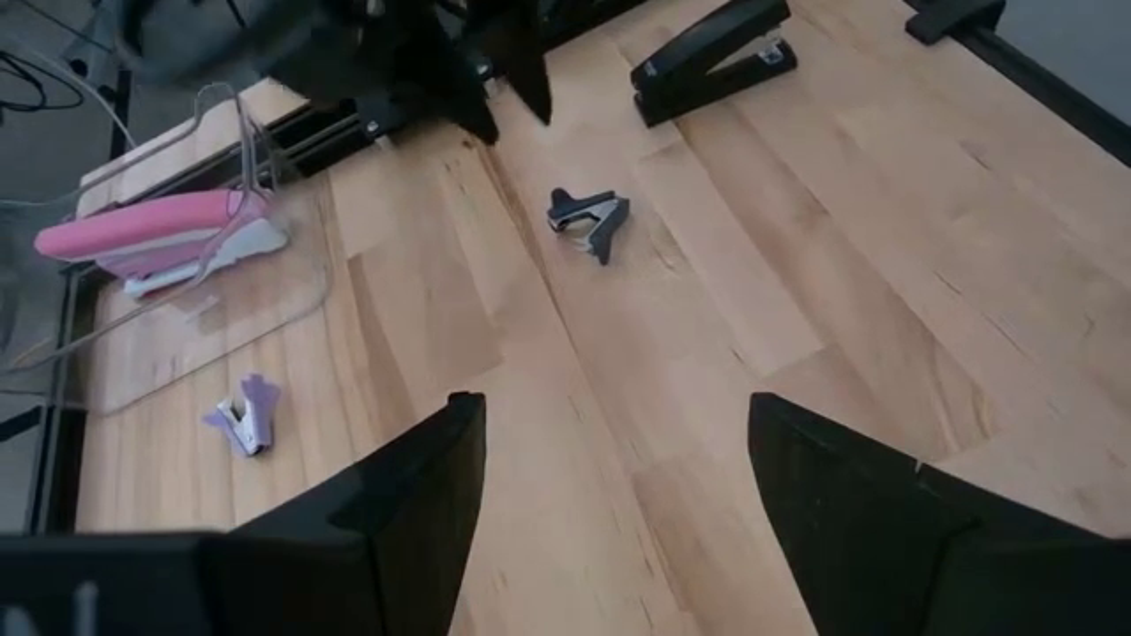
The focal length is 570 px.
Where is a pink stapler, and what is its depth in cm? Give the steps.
Position in the image: (151, 241)
Endpoints: (150, 201), (172, 283)
Apparent size = √((172 − 150)² + (283 − 201)²) = 85 px
True size ≈ 7.3 cm
Distance = focal length × true size / apparent size = 570 × 7.3 / 85 = 49.0 cm
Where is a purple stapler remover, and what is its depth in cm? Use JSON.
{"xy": [244, 430], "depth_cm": 39.8}
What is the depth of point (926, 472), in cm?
7.3
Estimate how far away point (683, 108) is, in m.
0.43
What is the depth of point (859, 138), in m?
0.38
